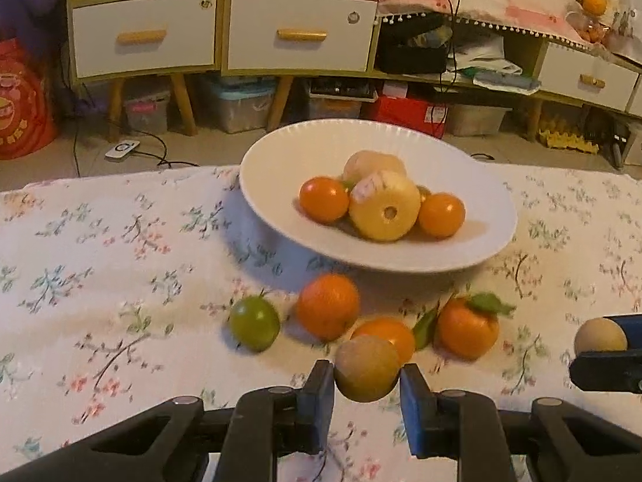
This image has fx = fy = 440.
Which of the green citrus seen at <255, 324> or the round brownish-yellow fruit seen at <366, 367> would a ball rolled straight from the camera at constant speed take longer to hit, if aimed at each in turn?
the green citrus
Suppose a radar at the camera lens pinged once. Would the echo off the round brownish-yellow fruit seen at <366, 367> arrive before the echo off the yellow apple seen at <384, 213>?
yes
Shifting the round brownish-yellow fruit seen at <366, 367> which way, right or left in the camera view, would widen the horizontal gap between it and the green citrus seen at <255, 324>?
right
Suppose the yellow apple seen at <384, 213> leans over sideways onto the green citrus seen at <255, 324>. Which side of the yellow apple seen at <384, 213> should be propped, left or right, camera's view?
left
